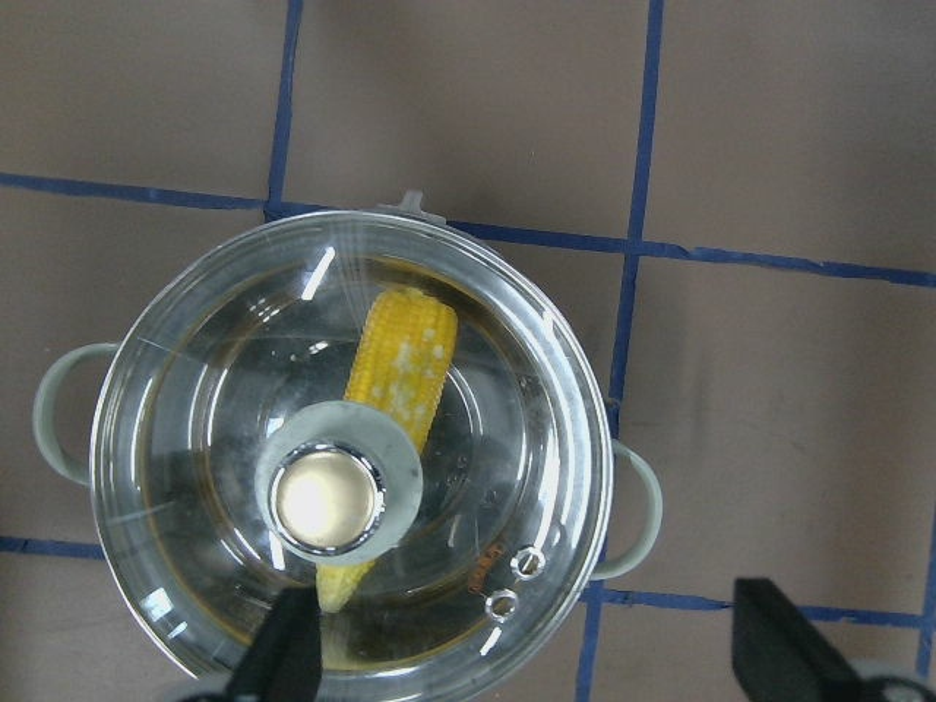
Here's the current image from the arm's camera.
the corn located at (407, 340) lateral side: left
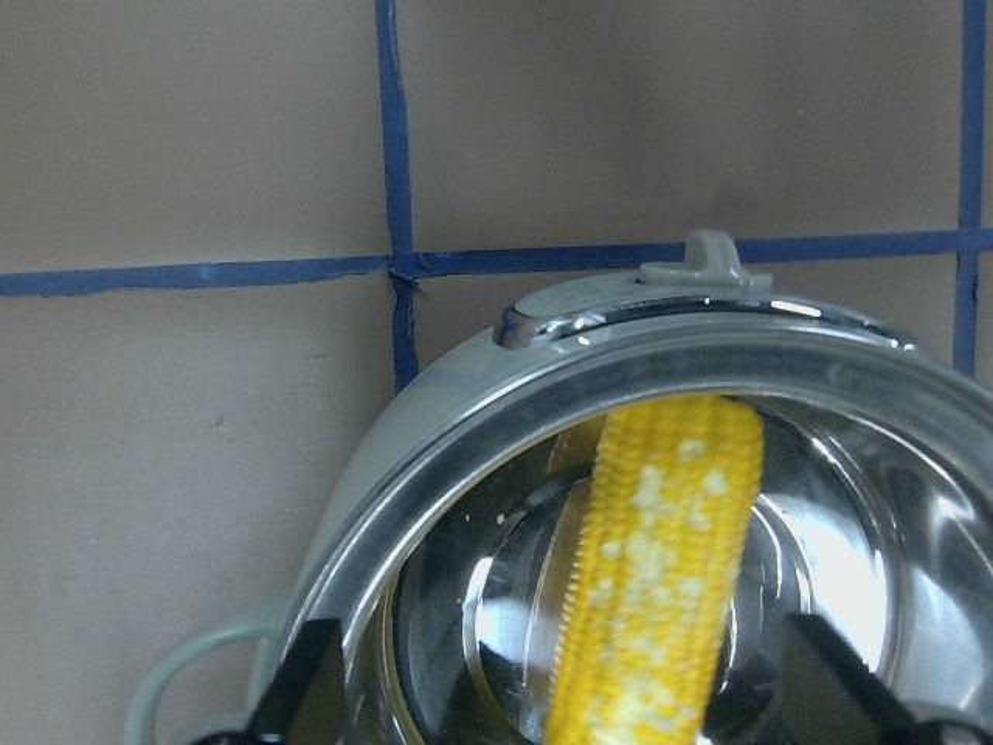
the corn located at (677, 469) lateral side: right
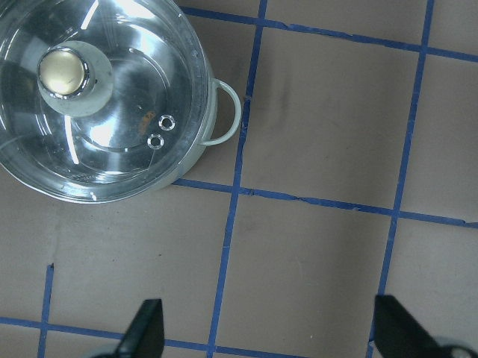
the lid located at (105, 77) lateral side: left
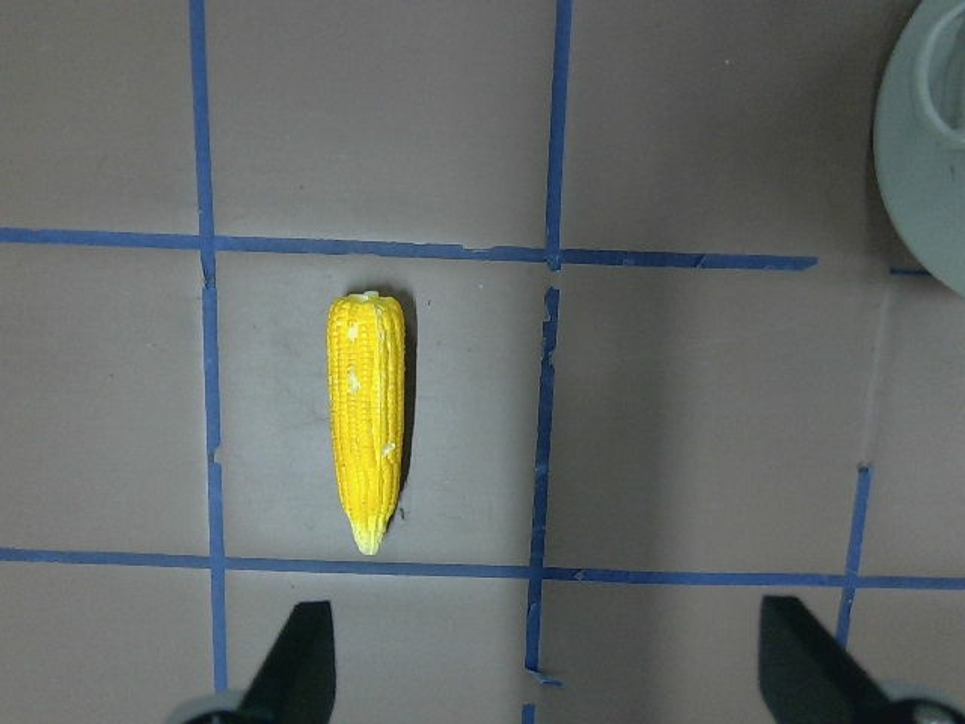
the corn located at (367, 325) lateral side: left
